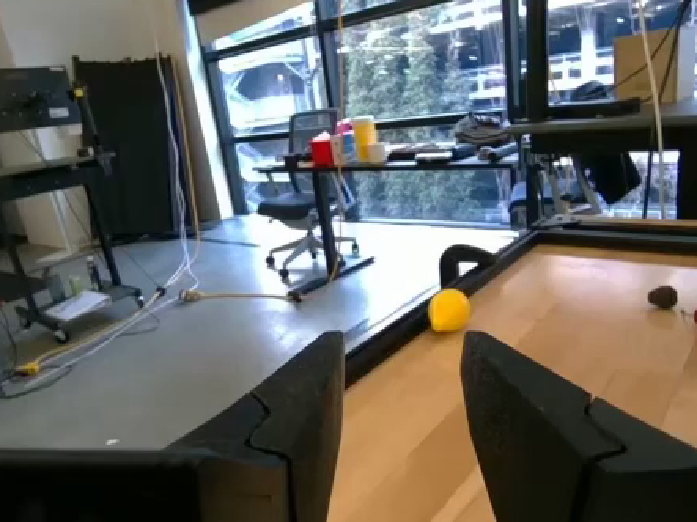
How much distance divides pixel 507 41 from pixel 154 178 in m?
2.67

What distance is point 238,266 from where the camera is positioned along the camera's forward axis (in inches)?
128.84

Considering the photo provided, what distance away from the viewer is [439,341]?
19.82 inches

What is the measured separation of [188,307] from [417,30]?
2.29 metres

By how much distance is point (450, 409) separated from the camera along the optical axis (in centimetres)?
39.7

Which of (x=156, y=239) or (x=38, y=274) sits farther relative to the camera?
(x=156, y=239)

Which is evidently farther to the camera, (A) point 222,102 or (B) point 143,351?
(A) point 222,102

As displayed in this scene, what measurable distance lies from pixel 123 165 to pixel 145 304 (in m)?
1.53

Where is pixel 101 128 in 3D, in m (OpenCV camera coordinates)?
(-1.836, -0.988, 3.822)

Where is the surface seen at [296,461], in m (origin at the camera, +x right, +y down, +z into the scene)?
(-0.006, 0.025, 0.062)

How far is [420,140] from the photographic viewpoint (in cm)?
355.1

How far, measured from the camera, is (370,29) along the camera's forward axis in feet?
11.54

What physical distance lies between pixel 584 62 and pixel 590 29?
179 mm

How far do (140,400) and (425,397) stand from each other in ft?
5.66

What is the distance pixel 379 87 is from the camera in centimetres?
359.7

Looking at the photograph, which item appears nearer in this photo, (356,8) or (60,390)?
(60,390)

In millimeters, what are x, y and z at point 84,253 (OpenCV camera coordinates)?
(-1793, -47, 3482)

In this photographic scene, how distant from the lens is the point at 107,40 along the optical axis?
3.94 m

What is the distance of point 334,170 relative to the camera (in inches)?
89.59

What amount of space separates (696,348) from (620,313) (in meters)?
0.09

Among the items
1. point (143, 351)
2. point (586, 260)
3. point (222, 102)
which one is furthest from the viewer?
point (222, 102)

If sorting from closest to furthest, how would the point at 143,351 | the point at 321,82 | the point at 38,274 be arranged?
the point at 143,351, the point at 38,274, the point at 321,82

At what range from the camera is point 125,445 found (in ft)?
5.33
